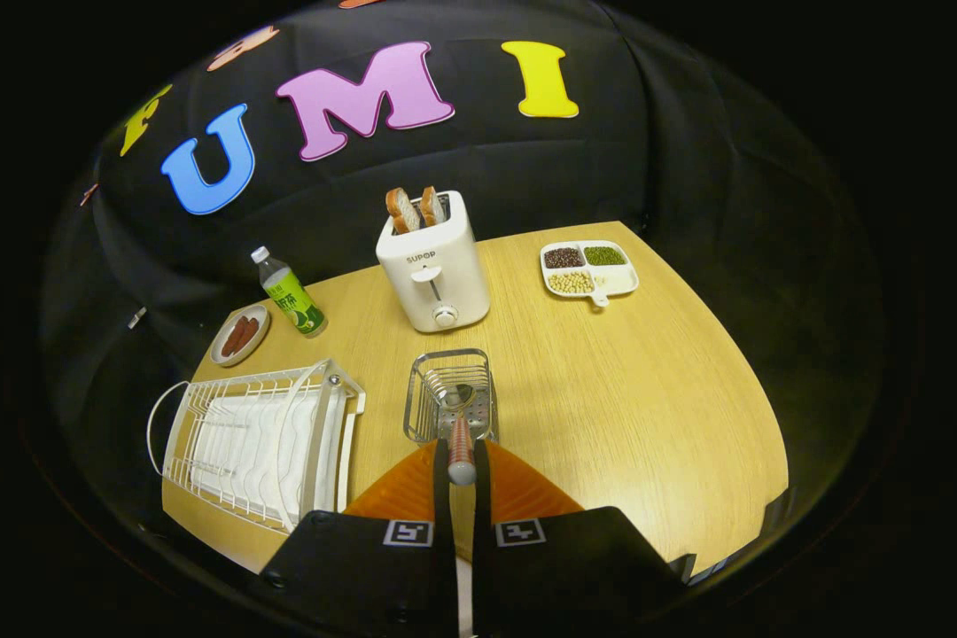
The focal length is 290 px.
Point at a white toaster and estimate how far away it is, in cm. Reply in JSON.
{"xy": [427, 258], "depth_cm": 32.3}
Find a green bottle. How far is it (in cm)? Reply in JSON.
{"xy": [285, 291], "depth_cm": 41.7}
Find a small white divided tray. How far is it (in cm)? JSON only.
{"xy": [612, 277], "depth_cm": 40.8}
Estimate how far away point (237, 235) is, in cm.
55.4
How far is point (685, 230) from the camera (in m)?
0.58
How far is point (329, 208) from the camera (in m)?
0.57
